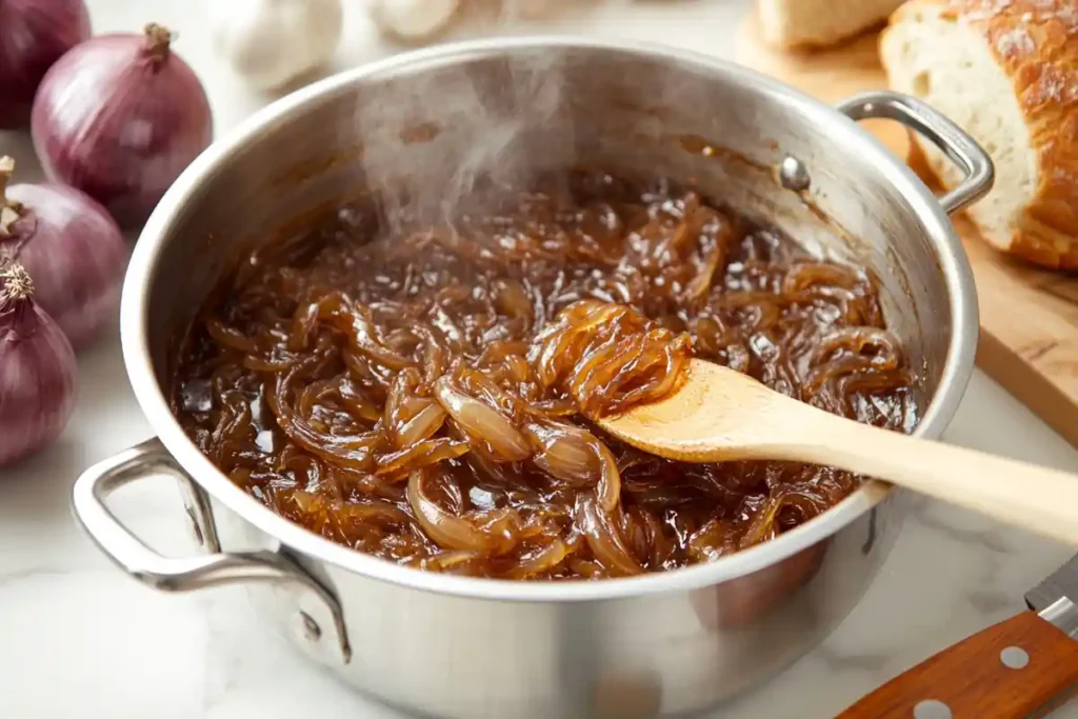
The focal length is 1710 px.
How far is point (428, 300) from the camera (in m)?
0.612
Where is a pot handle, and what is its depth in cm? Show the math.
Position in the image: (200, 565)
Opposite edges: (78, 479), (347, 638)
Apparent size = √((347 - 78)² + (638 - 479)²) = 312 px
True size ≈ 8.5 cm
Depth = focal length × true size / apparent size = 1710 × 8.5 / 312 = 46.6 cm
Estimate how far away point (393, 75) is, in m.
0.608
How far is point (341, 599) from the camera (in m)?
0.463
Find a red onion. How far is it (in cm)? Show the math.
Position in the image: (122, 120)
Opposite edges: (100, 201), (147, 25)
Apparent size = √((147 - 100)² + (201 - 25)²) = 182 px
True size ≈ 6.7 cm
Depth = focal length × true size / apparent size = 1710 × 6.7 / 182 = 63.0 cm
